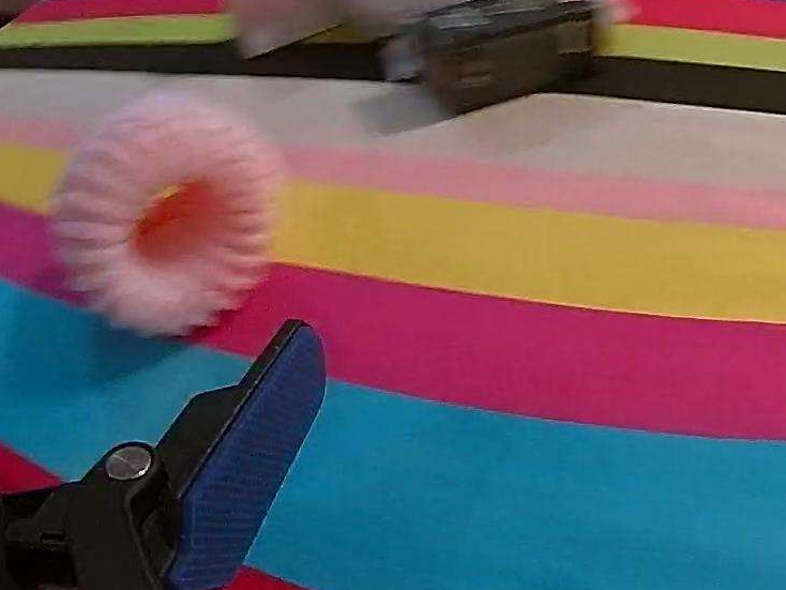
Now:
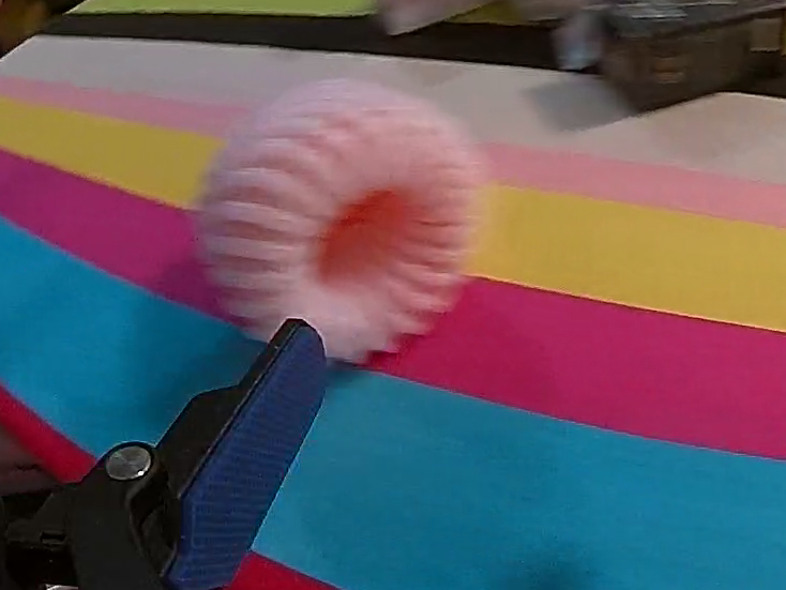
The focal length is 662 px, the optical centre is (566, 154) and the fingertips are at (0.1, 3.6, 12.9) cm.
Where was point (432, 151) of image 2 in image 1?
[225, 146]
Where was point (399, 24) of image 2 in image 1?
[255, 46]
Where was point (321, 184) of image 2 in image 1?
[130, 177]
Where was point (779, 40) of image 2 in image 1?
[587, 41]
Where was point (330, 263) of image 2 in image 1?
[148, 249]
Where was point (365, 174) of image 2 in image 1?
[167, 167]
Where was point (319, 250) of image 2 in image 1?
[133, 235]
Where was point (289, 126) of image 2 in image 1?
[111, 130]
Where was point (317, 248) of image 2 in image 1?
[130, 234]
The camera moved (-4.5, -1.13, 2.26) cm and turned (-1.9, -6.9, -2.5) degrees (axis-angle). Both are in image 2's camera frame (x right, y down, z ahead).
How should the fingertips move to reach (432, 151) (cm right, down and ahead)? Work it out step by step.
In image 1: (225, 146)
Lens distortion: too large to triangulate
Depth ≈ 16.9 cm
Right of the camera = (x - centre x) · depth / focal length = (432 - 566) · 16.9 / 662 = -3.4 cm
Down from the camera = (y - centre y) · depth / focal length = (151 - 154) · 16.9 / 662 = -0.1 cm
From the fingertips = (right, down, depth) - fingertips = (-3.4, -0.1, 16.9) - (0.1, 3.6, 12.9) = (-3.5, -3.7, 4.0) cm
If I closed now, would that point be between the fingertips? no
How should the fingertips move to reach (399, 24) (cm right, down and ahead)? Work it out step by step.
In image 1: (255, 46)
Lens distortion: too large to triangulate
Depth ≈ 35.1 cm
Right of the camera ≈ -9.2 cm
Down from the camera ≈ -7.2 cm
From the fingertips = (right, down, depth) - fingertips = (-9.2, -7.2, 35.1) - (0.1, 3.6, 12.9) = (-9.3, -10.8, 22.2) cm
If I closed now, would that point be between the fingertips? no
